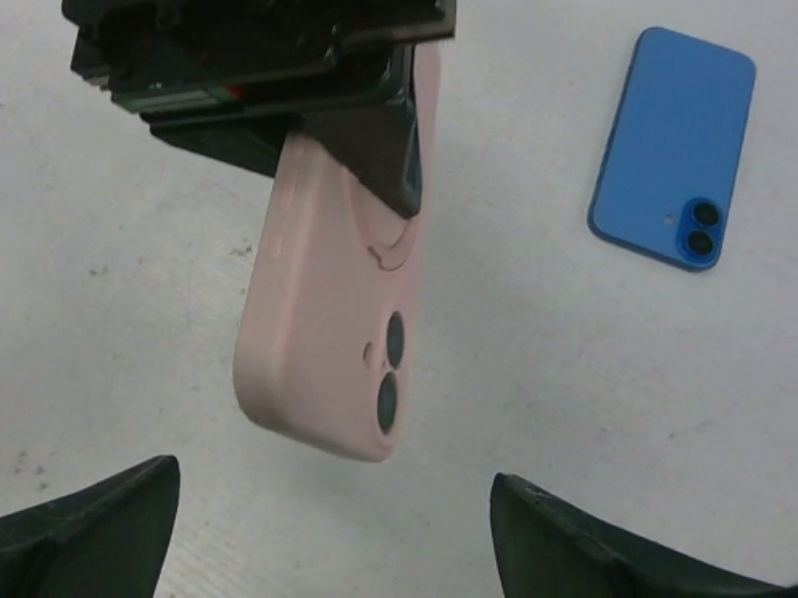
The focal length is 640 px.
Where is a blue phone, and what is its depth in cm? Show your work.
Location: (673, 147)
Edge pixels: (611, 131), (737, 166)
Apparent size = √((737 - 611)² + (166 - 131)²) = 131 px
True size ≈ 6.7 cm
Distance = focal length × true size / apparent size = 640 × 6.7 / 131 = 32.7 cm
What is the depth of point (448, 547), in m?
0.295
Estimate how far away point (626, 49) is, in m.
0.350
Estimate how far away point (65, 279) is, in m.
0.322
